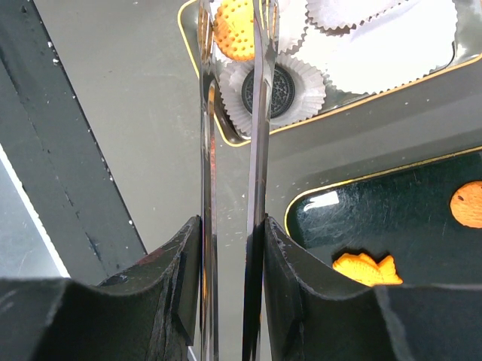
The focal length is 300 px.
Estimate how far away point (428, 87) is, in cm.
24.3
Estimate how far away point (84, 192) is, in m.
0.34
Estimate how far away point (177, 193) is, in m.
0.32
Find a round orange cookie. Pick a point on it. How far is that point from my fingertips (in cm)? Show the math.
Where the fingertips would meet: pixel (233, 223), depth ≈ 14.9 cm
Round orange cookie: pixel (465, 203), depth ≈ 25.2 cm
Forward = object depth − fingertip depth = 25.2 − 14.9 = 10.3 cm
Right of the fingertips ≈ 19.8 cm
Down from the fingertips ≈ -0.2 cm
Distance = √(forward² + right² + down²) = √(10.3² + 19.8² + (-0.2)²) = 22.3 cm
